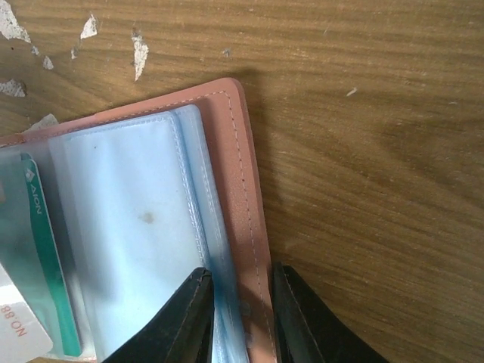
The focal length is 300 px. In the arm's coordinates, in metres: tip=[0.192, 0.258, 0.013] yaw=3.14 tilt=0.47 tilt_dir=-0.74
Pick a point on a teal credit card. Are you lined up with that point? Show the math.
Teal credit card: pixel (39, 215)
Spot straight below the gripper: (244, 284)
Offset right in the picture ≈ -0.084 m
Offset up in the picture ≈ 0.018 m
Picture right, in the arm's axes = (cos(yaw), sin(yaw)) = (cos(3.14), sin(3.14)) = (-1.000, 0.002)
Picture up, in the arm's axes = (-sin(yaw), cos(yaw)) = (-0.002, -1.000)
Move = offset right × picture right + offset up × picture up = -0.084 × (-1.000, 0.002) + 0.018 × (-0.002, -1.000) = (0.084, -0.018) m
Goal = tip + move = (0.192, 0.258) + (0.084, -0.018) = (0.276, 0.240) m
Distance to move = √(0.084² + (-0.018)²) = 0.086 m
Lined up (within 0.02 m)? 0.086 ≥ 0.02, so no
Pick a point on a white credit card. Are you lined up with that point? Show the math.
White credit card: pixel (26, 340)
Spot straight below the gripper: (244, 284)
Offset right in the picture ≈ -0.065 m
Offset up in the picture ≈ -0.017 m
Picture right, in the arm's axes = (cos(yaw), sin(yaw)) = (cos(3.14), sin(3.14)) = (-1.000, 0.002)
Picture up, in the arm's axes = (-sin(yaw), cos(yaw)) = (-0.002, -1.000)
Move = offset right × picture right + offset up × picture up = -0.065 × (-1.000, 0.002) + (-0.017) × (-0.002, -1.000) = (0.065, 0.017) m
Goal = tip + move = (0.192, 0.258) + (0.065, 0.017) = (0.257, 0.275) m
Distance to move = √(0.065² + 0.017²) = 0.067 m
Lined up (within 0.02 m)? 0.067 ≥ 0.02, so no
